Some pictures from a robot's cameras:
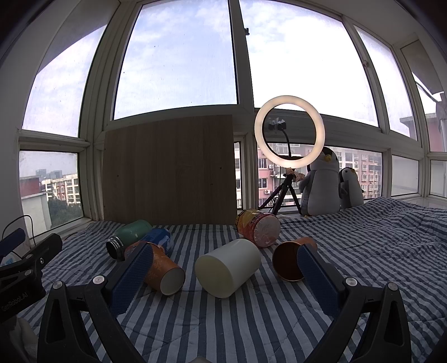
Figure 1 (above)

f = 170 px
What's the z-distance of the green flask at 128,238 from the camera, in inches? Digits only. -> 13.0
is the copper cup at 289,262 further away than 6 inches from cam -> yes
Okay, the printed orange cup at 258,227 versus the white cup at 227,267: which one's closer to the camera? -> white cup
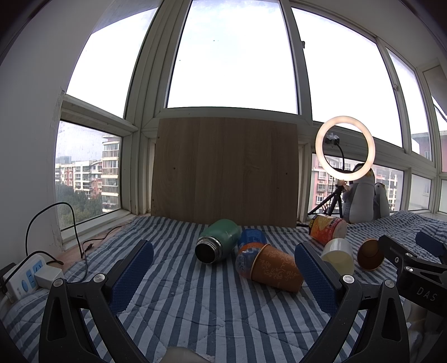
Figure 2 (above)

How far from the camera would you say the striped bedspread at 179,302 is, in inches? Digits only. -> 7.9
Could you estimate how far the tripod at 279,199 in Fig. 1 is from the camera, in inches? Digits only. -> 23.0
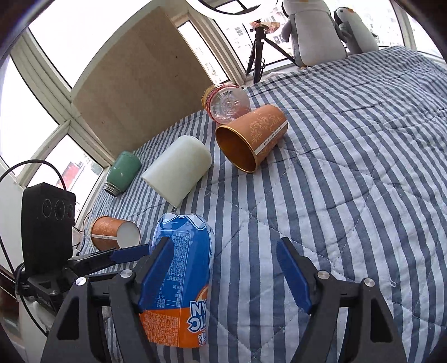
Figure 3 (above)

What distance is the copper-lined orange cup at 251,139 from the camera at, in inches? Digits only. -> 7.2
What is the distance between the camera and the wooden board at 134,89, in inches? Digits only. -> 17.7
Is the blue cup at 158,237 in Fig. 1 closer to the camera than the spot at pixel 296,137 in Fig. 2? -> yes
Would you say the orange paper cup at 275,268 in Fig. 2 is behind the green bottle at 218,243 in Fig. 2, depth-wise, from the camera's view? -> no
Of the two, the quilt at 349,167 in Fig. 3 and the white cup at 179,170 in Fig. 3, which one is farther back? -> white cup
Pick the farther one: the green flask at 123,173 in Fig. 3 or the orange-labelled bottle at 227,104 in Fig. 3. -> green flask
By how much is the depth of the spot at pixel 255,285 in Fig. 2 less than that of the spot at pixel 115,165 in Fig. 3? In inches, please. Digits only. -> 5.8
